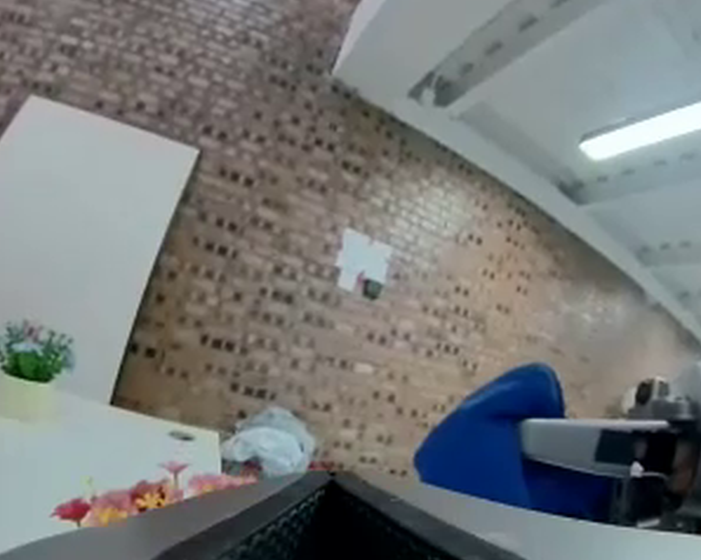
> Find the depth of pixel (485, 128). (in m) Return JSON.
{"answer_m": 2.47}
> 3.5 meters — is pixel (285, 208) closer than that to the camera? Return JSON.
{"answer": true}
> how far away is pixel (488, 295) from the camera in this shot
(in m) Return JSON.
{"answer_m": 2.34}
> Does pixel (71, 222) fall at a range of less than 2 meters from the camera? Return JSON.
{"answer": true}
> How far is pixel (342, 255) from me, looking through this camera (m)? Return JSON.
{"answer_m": 1.90}
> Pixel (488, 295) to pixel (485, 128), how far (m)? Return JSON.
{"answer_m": 1.23}
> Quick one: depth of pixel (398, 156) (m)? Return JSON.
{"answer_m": 2.11}
